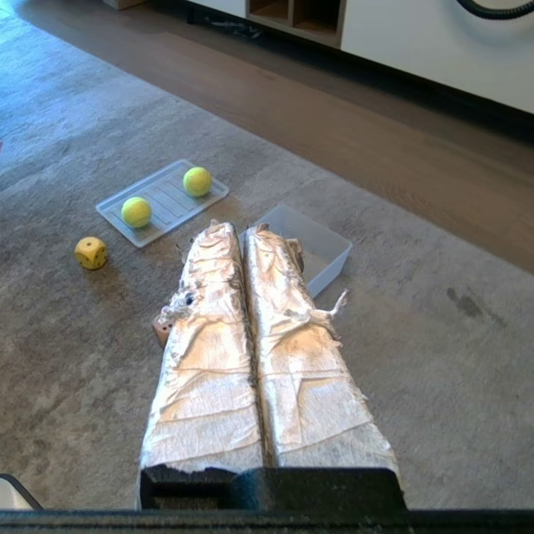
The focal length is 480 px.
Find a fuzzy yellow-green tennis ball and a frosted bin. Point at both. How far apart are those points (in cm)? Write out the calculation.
Fuzzy yellow-green tennis ball: at (136, 208), depth ~ 102.8 cm
Frosted bin: at (327, 247), depth ~ 94.9 cm
Offset across the image ~ 40.0 cm
Depth offset = 102.8 - 94.9 = 7.9 cm
Distance = sqrt(offset across the image**2 + depth offset**2) = sqrt(40.0**2 + 7.9**2) = 40.8 cm
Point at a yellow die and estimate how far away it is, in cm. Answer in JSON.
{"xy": [90, 247], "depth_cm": 96.9}
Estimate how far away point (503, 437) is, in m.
0.71
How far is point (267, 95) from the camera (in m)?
1.44
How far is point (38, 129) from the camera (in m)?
1.39
